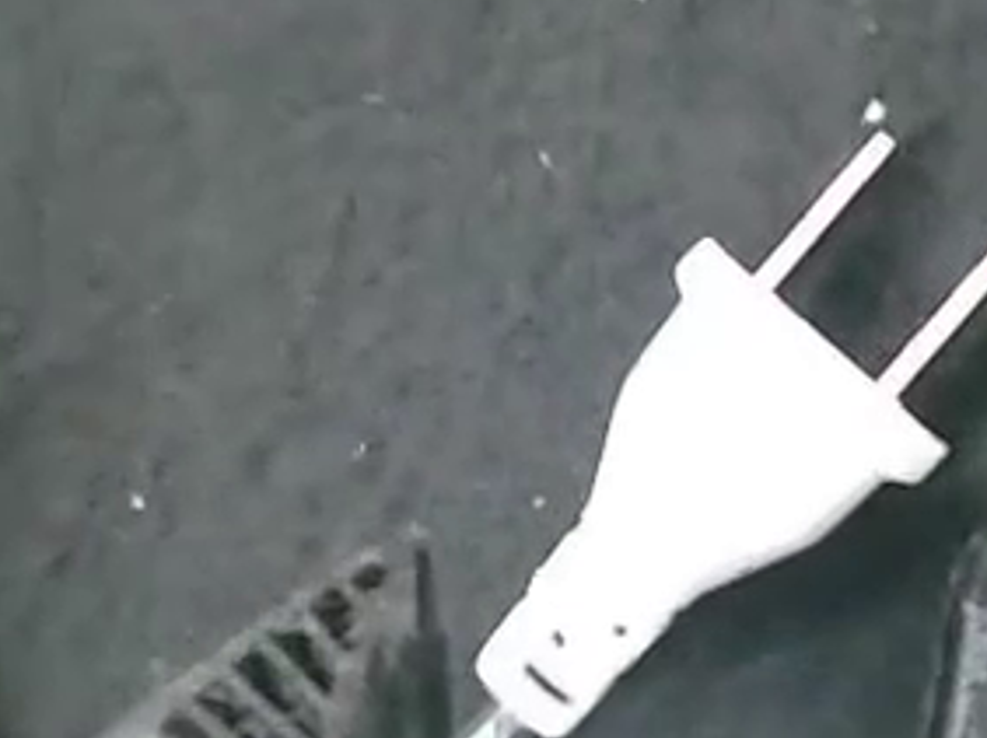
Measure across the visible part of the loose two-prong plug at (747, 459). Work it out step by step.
Real size ≈ 2.0 cm
Endpoints: (658, 334), (810, 548)
Size in pixels = √((810 − 658)² + (548 − 334)²) = 262 px
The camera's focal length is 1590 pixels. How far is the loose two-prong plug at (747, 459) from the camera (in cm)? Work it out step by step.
Depth = focal length × real size ÷ size in pixels = 1590 × 2.0 ÷ 262 = 12.1 cm
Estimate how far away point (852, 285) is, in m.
0.129
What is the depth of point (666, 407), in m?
0.122
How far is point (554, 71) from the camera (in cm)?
13.7
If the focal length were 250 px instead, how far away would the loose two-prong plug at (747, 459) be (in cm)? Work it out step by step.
Depth = focal length × real size ÷ size in pixels = 250 × 2.0 ÷ 262 = 1.9 cm
